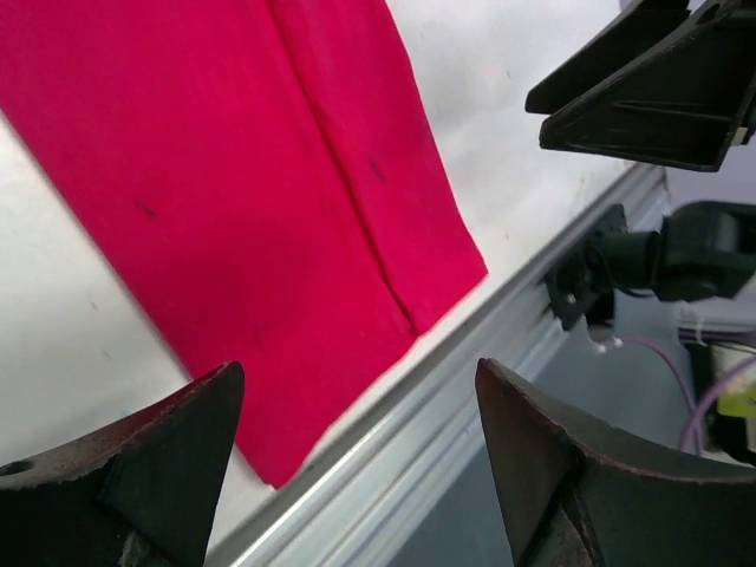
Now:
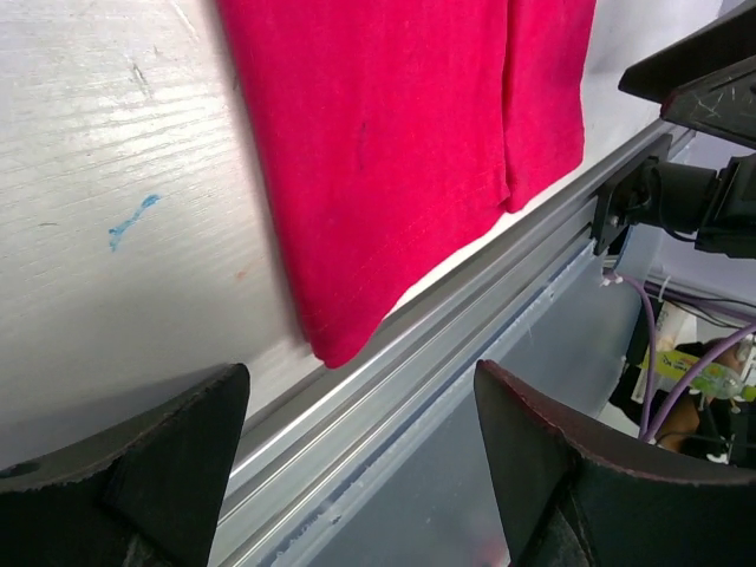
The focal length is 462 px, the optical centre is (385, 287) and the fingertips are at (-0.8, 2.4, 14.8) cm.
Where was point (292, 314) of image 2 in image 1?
[241, 456]
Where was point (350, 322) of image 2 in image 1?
[284, 454]
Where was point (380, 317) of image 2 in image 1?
[312, 445]
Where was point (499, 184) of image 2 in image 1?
[393, 323]
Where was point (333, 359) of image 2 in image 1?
[276, 483]
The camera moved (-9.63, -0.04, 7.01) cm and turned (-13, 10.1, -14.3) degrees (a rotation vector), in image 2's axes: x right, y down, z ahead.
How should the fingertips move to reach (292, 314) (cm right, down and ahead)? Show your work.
Same point in image 1: (241, 456)
Lens distortion: small
Without the rotation = (241, 456) rotated by (13, -10.1, 14.3) degrees = (129, 302)
Parallax in x = 129 - 292 = -163 px
Pixels from centre = 129 - 385 = -256 px
Depth = (focal length * move right - pixels from centre * move ahead) / parallax = (462 * (-9.63) - (-256) * 7.01) / (-163) = (-4449.06 - (-1794.56)) / (-163) = -2654.5 / (-163) = 16.3 cm
Right of the camera = (x - centre x) * depth / focal length = (292 - 385) * 16.3 / 462 = -3.3 cm
Down from the camera = (y - centre y) * depth / focal length = (314 - 287) * 16.3 / 462 = 1.0 cm
From the fingertips = (right, down, depth) - fingertips = (-3.3, 1.0, 16.3) - (-0.8, 2.4, 14.8) = (-2.5, -1.4, 1.5) cm
Is that point where the fingertips would close? no
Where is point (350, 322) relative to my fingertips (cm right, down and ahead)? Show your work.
Same point in image 1: (284, 454)
Lens distortion: small
Without the rotation = (284, 454) rotated by (13, -10.1, 14.3) degrees = (176, 310)
Parallax in x = 176 - 350 = -174 px
Pixels from centre = 176 - 385 = -209 px
Depth = (focal length * move right - pixels from centre * move ahead) / parallax = (462 * (-9.63) - (-209) * 7.01) / (-174) = (-4449.06 - (-1465.09)) / (-174) = -2983.97 / (-174) = 17.1 cm
Right of the camera = (x - centre x) * depth / focal length = (350 - 385) * 17.1 / 462 = -1.3 cm
Down from the camera = (y - centre y) * depth / focal length = (322 - 287) * 17.1 / 462 = 1.3 cm
From the fingertips = (right, down, depth) - fingertips = (-1.3, 1.3, 17.1) - (-0.8, 2.4, 14.8) = (-0.5, -1.1, 2.3) cm
Is that point where the fingertips would close? no
